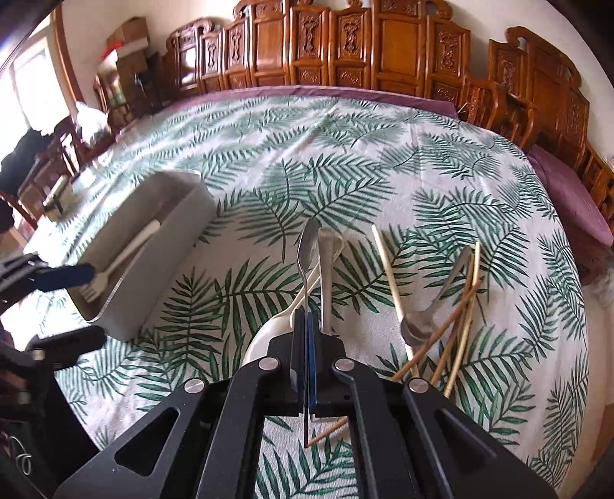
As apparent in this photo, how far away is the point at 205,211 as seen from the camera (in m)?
0.255

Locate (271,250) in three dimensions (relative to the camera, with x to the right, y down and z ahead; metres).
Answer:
(-0.035, -0.008, 0.236)

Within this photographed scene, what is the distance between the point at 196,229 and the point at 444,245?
10.80 inches

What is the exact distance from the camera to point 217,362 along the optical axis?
174 millimetres

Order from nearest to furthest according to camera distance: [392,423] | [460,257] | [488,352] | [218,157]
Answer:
[392,423]
[488,352]
[460,257]
[218,157]

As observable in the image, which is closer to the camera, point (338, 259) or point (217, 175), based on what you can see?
point (338, 259)

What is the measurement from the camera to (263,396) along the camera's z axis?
0.067 meters

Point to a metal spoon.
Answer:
(308,246)

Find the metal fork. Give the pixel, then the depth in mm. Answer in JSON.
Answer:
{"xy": [327, 269], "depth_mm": 196}

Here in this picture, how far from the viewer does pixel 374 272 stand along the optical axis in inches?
8.32

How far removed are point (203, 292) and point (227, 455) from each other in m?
0.193

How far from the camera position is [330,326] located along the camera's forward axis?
17.9 centimetres

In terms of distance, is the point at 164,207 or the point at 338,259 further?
the point at 164,207

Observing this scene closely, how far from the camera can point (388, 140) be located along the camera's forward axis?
354mm

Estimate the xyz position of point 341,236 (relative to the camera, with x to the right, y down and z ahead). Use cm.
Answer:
(3.6, -2.3, 23.8)

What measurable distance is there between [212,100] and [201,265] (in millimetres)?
1323

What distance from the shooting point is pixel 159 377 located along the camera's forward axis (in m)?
0.165

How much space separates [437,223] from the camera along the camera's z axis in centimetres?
23.9

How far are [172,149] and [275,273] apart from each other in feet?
1.442
